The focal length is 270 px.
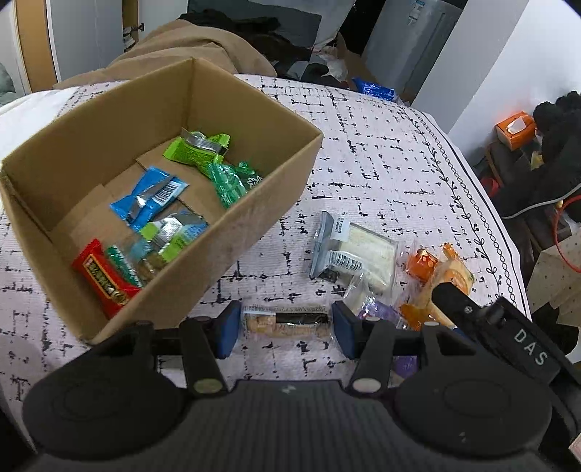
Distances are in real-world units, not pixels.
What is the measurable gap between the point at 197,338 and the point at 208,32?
83.9cm

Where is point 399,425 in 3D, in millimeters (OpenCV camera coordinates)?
(25, 41, 45)

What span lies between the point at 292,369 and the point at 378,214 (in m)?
0.175

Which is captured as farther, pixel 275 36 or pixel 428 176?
pixel 275 36

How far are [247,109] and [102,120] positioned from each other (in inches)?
4.81

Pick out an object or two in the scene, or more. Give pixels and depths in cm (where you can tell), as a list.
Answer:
- white sandwich packet (363, 254): 21.2 cm
- open cardboard box (232, 232)
- purple packet (381, 312)
- small orange packet (421, 265): 22.2 cm
- patterned bedspread (381, 153): 33.1 cm
- orange tissue box (516, 129)

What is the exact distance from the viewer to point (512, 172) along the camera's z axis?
21.99 inches

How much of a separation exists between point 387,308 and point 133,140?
0.857ft

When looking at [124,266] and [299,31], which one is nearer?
[124,266]

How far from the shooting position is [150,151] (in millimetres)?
234

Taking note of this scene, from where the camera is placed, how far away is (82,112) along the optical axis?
137 mm

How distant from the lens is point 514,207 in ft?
1.705

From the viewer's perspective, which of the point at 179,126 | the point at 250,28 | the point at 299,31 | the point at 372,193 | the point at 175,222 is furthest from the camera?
the point at 299,31

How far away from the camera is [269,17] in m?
1.198

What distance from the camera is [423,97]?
0.759 metres

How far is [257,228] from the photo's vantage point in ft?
0.621

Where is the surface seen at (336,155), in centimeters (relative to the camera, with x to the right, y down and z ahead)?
(5.8, -10.1, 30.5)

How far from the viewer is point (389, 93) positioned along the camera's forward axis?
91.8 centimetres
